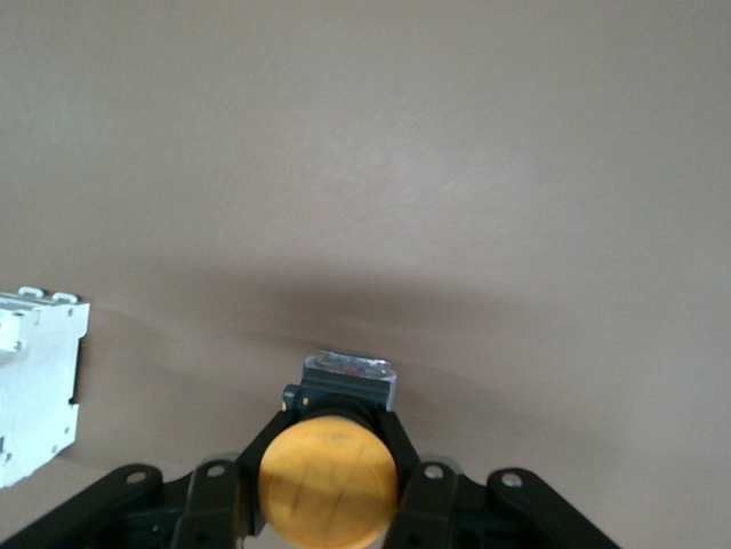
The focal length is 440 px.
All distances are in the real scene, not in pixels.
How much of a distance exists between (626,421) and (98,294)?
26.6 centimetres

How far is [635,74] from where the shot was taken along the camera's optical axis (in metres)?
0.200

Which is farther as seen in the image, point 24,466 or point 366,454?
point 24,466

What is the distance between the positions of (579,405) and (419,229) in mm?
116

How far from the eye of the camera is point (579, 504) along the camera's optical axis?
217 mm

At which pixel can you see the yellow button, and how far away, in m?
(328, 480), 0.117 m

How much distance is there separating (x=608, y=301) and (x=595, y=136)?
7.7 centimetres

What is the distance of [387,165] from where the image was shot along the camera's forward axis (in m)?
0.207

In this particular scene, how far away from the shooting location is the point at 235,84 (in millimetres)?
207

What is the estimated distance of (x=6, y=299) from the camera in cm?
19.3

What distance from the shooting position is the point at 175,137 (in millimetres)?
210

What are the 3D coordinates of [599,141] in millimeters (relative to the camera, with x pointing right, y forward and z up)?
(107, 203, 63)

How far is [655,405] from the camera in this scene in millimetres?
212

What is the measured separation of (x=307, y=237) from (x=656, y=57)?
0.590ft

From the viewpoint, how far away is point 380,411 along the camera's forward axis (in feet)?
0.510

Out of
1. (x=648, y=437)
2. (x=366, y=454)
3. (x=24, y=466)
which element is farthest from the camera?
(x=648, y=437)

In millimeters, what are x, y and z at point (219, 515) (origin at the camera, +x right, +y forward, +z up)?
(-30, 90, -49)

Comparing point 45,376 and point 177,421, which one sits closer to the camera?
point 45,376
